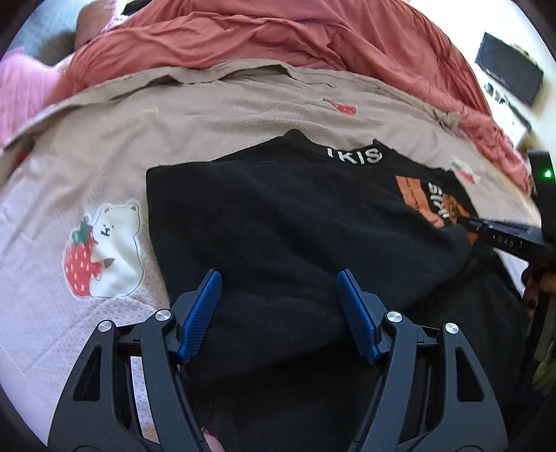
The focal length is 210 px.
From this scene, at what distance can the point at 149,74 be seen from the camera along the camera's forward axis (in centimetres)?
26.0

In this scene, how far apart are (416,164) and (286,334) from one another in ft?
0.955

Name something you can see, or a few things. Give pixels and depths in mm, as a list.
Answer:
- collar (354, 156): 230 mm

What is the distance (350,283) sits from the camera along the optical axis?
0.325ft

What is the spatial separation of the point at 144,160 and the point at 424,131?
0.540 metres

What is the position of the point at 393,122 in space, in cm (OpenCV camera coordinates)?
(23.0, -19.7, 34.8)

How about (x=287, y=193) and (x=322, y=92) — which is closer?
(x=287, y=193)

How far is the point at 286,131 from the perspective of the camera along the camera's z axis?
24.0 centimetres

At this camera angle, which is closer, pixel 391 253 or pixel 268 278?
pixel 268 278

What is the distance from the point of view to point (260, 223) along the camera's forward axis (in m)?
0.130

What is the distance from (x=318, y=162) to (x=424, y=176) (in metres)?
0.161

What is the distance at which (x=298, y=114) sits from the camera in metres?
0.272

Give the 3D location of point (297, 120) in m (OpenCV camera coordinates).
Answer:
(0.026, -0.132, 0.255)

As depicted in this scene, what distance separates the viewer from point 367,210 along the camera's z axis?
0.526ft

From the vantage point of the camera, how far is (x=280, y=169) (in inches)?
6.91

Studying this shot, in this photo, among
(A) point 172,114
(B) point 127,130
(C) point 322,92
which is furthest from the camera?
(C) point 322,92

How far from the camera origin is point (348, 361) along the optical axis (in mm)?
95

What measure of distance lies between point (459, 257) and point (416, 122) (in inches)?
16.86
